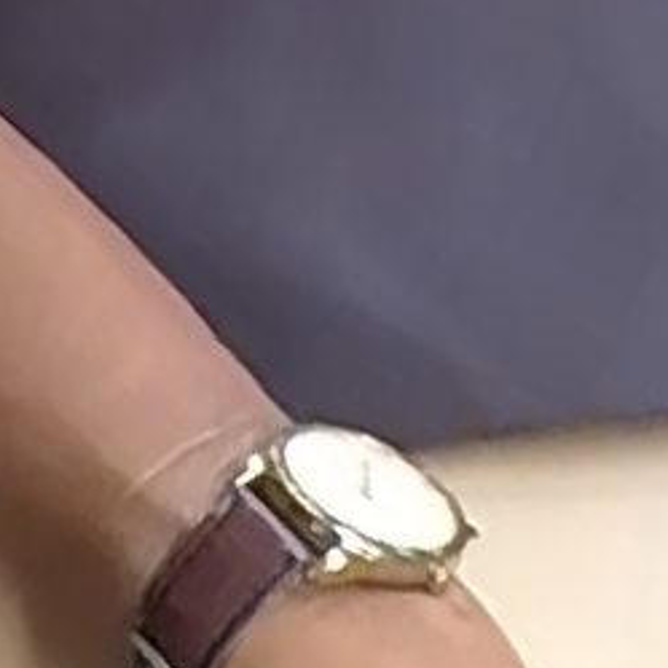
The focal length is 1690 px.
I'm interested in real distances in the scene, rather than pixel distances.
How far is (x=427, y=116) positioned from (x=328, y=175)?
38mm

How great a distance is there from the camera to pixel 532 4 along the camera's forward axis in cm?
48.5

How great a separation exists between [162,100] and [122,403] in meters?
0.265

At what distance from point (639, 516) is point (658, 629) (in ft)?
0.114

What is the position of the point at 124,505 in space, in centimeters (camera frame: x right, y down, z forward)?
(-3.5, 2.9, 28.3)

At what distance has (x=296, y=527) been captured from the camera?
0.274 metres

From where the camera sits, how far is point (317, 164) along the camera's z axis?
53.1 centimetres

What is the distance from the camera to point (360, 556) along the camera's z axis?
0.895 feet

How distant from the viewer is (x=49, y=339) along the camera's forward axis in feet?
0.957

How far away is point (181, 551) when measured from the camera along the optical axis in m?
0.277

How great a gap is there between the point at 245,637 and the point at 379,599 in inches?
0.89

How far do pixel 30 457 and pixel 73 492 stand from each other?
0.41 inches

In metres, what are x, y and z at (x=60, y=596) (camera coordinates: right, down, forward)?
(-0.048, 0.047, 0.299)

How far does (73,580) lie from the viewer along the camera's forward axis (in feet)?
0.964

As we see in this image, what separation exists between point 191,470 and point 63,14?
0.922ft

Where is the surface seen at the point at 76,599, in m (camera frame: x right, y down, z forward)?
(-0.045, 0.046, 0.296)

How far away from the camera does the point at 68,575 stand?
0.294 m

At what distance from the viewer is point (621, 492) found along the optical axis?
34.5 centimetres
